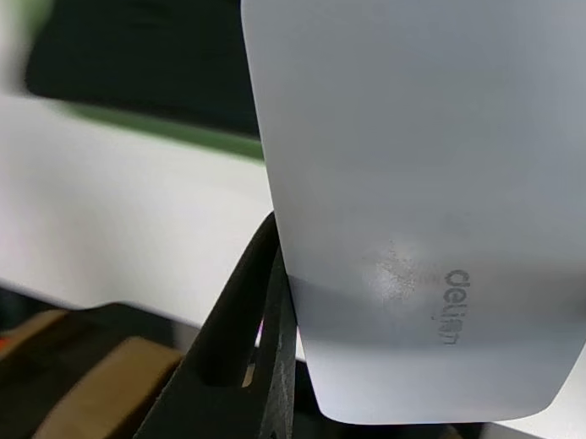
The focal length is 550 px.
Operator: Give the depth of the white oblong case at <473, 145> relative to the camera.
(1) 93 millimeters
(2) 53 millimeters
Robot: 1
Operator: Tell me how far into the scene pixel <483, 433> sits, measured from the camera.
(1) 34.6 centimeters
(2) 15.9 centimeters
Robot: 1
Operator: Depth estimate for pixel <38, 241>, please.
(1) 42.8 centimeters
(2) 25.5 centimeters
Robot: 1
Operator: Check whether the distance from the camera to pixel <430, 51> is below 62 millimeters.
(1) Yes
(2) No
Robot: 2
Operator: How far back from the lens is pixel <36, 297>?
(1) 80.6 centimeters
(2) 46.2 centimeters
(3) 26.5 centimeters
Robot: 2
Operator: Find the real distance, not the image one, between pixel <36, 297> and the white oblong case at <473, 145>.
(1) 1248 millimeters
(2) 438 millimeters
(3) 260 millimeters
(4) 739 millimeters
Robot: 2
